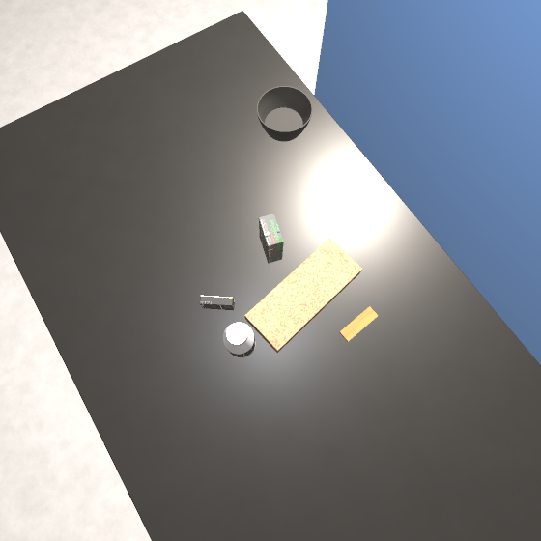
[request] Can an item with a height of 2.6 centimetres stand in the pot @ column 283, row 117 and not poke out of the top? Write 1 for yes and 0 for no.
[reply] 1
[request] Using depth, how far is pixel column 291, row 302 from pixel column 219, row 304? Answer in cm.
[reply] 11.5 centimetres
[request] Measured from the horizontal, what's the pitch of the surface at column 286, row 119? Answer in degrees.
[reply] 0 degrees
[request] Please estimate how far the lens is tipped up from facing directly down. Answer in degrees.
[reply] 18 degrees
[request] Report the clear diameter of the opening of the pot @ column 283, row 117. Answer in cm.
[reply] 9.9 centimetres
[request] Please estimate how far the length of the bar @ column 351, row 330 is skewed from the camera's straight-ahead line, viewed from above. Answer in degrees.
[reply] 50 degrees
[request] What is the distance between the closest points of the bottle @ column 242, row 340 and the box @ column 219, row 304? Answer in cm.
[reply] 3.5 centimetres
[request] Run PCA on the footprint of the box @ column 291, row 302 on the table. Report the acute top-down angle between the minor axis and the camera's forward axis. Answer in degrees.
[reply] 43 degrees
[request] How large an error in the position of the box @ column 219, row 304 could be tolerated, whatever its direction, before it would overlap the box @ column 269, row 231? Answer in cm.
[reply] 8.9 centimetres
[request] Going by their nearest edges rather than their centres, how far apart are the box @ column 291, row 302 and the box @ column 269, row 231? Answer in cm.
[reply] 3.4 centimetres
